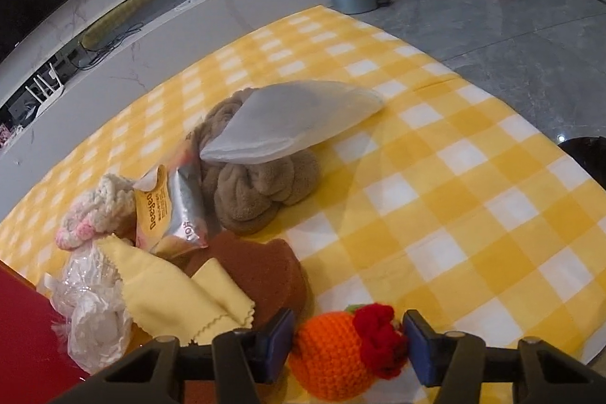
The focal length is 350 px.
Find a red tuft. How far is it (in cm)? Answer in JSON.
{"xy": [380, 342], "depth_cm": 12.1}
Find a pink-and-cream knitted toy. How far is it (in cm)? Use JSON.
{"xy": [100, 209], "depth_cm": 22.0}
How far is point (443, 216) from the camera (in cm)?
22.1
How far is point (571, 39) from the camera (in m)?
0.998
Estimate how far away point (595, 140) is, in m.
0.439
